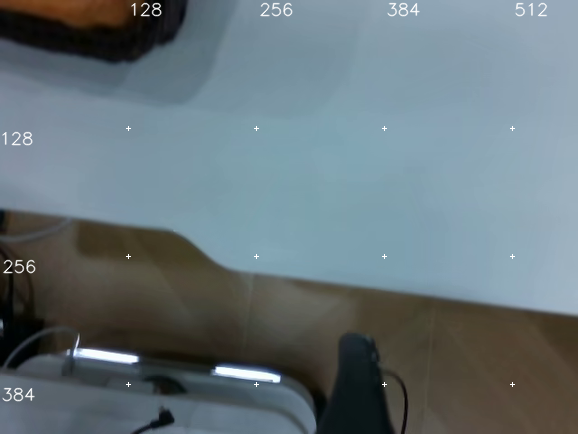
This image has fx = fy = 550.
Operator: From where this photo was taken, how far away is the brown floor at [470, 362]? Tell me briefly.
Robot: 1.024 meters.
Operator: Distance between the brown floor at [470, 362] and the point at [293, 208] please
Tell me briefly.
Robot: I get 0.748 meters.
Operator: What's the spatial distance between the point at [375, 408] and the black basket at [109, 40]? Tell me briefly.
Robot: About 0.319 meters.
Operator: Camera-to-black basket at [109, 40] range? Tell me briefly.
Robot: I'd estimate 0.348 meters.
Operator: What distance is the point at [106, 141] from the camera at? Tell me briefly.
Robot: Maybe 0.427 meters.
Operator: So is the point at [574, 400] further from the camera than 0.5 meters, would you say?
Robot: Yes
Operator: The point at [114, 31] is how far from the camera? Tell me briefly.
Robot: Estimated at 0.350 meters.
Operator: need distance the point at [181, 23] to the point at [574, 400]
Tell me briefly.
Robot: ~0.974 meters
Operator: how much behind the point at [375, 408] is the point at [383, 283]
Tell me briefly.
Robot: It's 0.314 meters deeper.
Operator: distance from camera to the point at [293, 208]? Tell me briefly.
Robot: The depth is 0.413 meters.
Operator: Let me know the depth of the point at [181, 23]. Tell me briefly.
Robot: About 0.414 meters from the camera.
